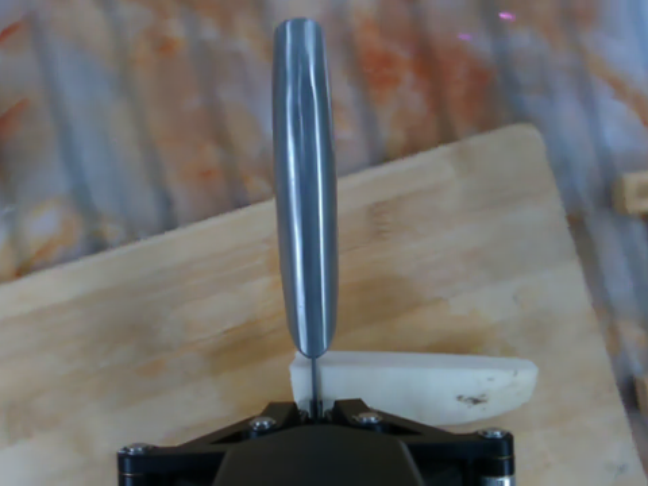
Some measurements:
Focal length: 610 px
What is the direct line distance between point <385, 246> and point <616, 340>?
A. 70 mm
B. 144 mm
B. 144 mm
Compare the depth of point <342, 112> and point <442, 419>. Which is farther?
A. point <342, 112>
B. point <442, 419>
A. point <342, 112>
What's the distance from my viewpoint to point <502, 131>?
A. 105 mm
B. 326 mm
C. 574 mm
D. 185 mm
B. 326 mm
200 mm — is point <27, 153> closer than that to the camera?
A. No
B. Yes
A. No
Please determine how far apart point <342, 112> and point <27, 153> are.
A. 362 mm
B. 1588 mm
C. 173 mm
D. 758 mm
C. 173 mm
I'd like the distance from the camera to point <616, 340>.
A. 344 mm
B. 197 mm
A. 344 mm
